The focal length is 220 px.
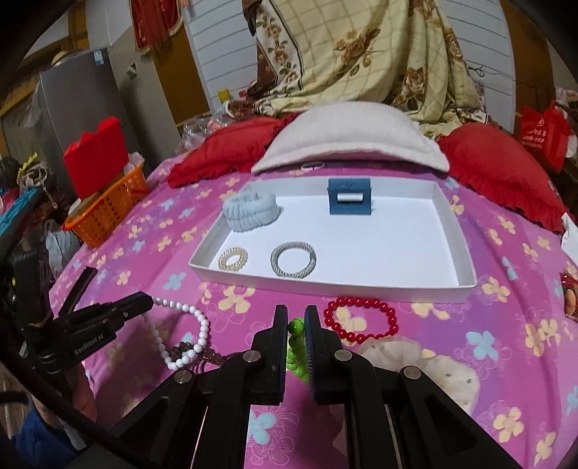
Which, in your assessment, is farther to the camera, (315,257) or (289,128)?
(289,128)

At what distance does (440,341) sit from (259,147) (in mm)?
553

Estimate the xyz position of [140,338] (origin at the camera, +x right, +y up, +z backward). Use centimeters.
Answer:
(-20.5, -11.3, -23.9)

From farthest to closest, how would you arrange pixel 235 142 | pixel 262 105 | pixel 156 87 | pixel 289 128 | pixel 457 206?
pixel 156 87 > pixel 262 105 > pixel 235 142 > pixel 289 128 > pixel 457 206

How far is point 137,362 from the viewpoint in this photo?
8.37 inches

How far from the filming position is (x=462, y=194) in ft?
1.00

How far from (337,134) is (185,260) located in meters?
0.38

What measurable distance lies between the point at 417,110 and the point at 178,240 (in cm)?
101.8

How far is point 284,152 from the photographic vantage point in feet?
1.50

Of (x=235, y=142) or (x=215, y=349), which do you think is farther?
(x=235, y=142)

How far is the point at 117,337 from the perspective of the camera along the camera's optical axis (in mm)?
244

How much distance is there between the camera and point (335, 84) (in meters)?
0.72

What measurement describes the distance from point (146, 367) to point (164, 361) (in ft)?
0.11

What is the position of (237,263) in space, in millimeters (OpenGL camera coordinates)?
(-72, -9, -294)

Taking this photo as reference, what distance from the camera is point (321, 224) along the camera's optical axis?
32.1 centimetres

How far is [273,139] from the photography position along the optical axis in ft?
1.63

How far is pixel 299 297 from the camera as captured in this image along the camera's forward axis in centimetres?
24.4
